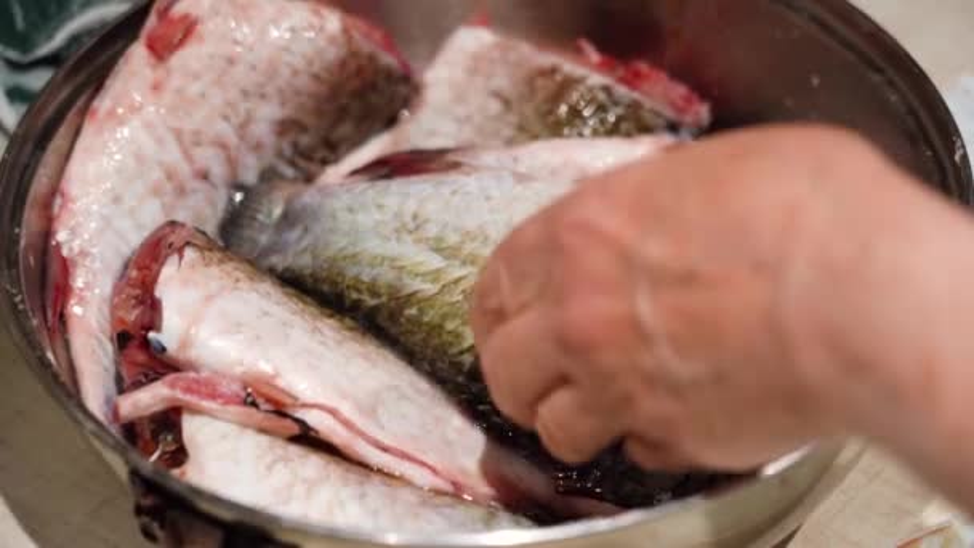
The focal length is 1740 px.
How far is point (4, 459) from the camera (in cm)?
53.7
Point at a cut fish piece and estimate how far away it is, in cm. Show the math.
Position in the image: (300, 372)
Edge pixels: (117, 290), (607, 511)
Size in pixels = √((607 − 117)² + (511 − 290)²) = 538 px
True size ≈ 15.5 cm
Depth = focal length × true size / size in pixels = 1740 × 15.5 / 538 = 50.1 cm
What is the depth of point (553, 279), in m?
0.405
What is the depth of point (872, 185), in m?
0.358
